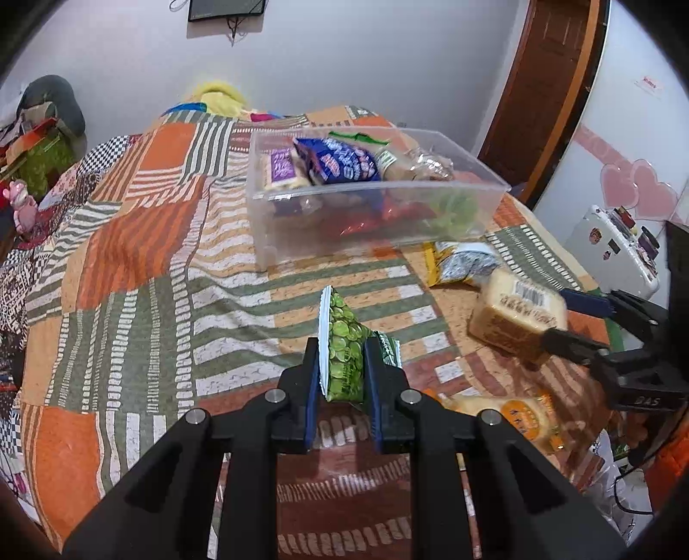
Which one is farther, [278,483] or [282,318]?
[282,318]

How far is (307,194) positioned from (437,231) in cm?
13.8

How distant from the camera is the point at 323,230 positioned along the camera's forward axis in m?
0.209

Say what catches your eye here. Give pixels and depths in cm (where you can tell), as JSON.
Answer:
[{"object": "green pea snack bag", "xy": [345, 345], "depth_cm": 11.0}, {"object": "loaf", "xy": [517, 319], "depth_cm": 15.1}, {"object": "clear plastic bin", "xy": [431, 190]}, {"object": "door", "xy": [556, 86]}, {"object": "white-and-yellow snack bag", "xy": [465, 267], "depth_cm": 20.5}]

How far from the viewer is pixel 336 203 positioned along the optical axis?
0.624ft

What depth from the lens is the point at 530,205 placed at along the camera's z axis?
1.071 meters

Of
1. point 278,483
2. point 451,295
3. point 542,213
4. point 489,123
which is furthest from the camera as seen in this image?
point 489,123

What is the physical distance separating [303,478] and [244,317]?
0.379 ft

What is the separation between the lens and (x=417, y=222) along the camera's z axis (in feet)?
0.753

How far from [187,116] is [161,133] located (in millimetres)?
96

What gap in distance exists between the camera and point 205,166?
17.23 inches

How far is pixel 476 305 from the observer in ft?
0.584

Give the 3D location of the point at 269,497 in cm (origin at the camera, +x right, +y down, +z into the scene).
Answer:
(-1.6, 4.7, 4.1)

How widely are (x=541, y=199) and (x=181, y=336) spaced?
4.778 feet

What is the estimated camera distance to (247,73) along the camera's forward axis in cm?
103.5

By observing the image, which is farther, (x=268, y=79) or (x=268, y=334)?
(x=268, y=79)

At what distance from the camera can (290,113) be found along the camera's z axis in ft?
4.348

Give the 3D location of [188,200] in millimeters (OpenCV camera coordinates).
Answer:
(-218, -109, 312)
